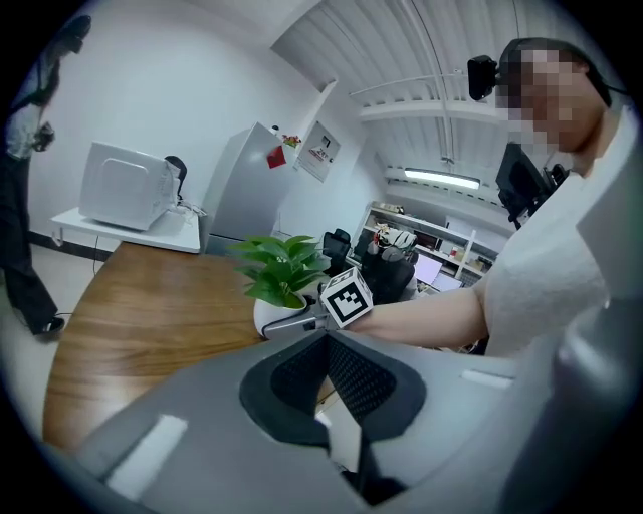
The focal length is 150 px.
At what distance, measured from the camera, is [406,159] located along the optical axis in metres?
2.348

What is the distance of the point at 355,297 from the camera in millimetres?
232

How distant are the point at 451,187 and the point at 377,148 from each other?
5.347 feet

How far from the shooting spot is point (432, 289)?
1.636 m

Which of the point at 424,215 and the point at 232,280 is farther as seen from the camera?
the point at 424,215

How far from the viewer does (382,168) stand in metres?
2.830

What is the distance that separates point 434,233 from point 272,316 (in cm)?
310.4

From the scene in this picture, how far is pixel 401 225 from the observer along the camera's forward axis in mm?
3079

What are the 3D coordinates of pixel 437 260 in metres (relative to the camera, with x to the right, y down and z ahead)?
(1.808, 0.086, 2.129)

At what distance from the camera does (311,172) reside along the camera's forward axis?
1.659 m

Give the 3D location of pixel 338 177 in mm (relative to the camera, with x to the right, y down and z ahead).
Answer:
(174, -1084, 1961)

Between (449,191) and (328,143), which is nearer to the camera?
(328,143)

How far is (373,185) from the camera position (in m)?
2.783

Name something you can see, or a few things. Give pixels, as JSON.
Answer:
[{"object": "plant", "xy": [280, 266]}]

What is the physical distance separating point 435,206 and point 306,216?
265.3 cm

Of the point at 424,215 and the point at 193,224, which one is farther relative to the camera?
the point at 424,215

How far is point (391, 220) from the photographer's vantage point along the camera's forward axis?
3.003m

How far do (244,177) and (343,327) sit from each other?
3.627ft
